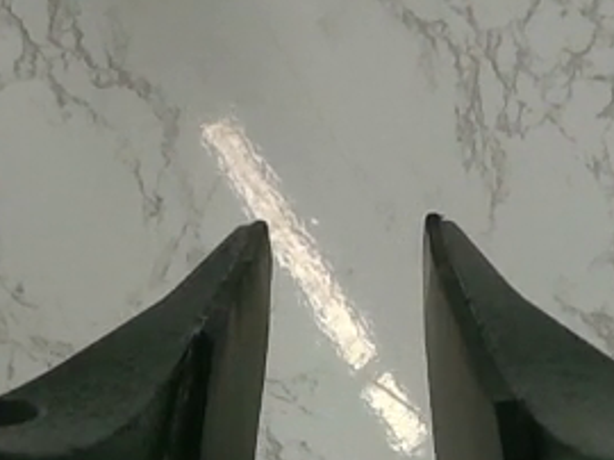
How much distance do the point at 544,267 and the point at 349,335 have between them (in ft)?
0.351

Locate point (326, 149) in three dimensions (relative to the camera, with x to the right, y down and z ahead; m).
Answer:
(0.009, -0.036, 0.395)

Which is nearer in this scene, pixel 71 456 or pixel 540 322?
pixel 71 456

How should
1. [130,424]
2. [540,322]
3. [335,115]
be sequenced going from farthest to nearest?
[335,115] > [540,322] > [130,424]

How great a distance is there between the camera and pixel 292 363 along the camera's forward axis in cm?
39.7

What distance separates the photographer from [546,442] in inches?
2.49

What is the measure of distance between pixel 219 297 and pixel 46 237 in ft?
0.873

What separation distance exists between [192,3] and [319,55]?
60 millimetres

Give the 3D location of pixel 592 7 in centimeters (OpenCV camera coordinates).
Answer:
(14.6, -11.3, 43.9)

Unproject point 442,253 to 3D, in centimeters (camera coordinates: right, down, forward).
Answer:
(2.0, 0.3, 12.9)

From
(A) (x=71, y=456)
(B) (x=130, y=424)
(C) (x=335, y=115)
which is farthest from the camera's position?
(C) (x=335, y=115)

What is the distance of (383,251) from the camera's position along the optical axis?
40.8cm

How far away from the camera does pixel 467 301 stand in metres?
0.106

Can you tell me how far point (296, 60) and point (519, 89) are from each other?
115 mm

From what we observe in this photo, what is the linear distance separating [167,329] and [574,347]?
43 millimetres

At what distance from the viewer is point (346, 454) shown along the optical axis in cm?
40.8

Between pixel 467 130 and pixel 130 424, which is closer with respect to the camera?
pixel 130 424

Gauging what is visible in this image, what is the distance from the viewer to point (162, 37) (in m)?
0.368

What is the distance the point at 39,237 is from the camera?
14.08 inches

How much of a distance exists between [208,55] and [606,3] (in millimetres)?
211

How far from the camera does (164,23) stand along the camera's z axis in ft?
1.206

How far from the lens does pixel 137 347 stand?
0.094 metres
